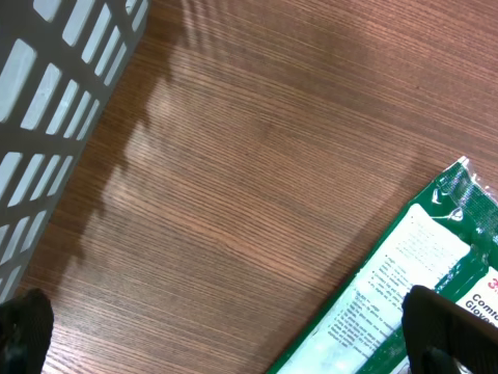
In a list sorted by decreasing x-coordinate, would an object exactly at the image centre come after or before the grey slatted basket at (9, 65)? before
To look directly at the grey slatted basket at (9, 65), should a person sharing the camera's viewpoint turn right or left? left
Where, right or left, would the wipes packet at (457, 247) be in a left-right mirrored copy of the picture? left
